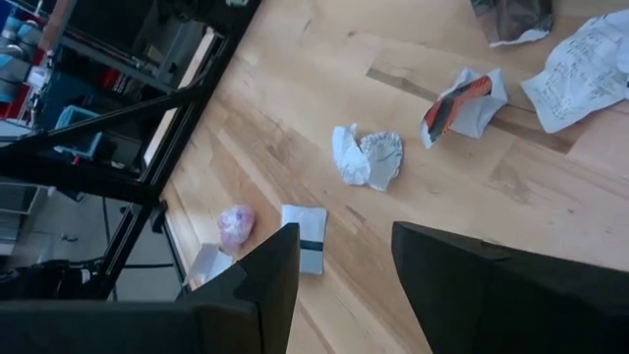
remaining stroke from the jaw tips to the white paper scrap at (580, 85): 11.0 cm
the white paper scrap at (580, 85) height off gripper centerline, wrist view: Up: 4.2 cm
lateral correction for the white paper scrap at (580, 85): Right
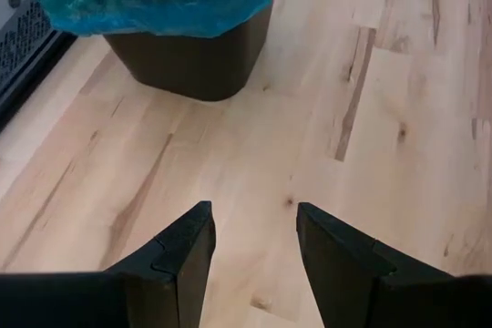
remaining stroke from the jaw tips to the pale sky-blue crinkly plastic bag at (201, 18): 11.6 cm
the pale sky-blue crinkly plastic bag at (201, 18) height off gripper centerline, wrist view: Up: 8.1 cm
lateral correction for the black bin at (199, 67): Left
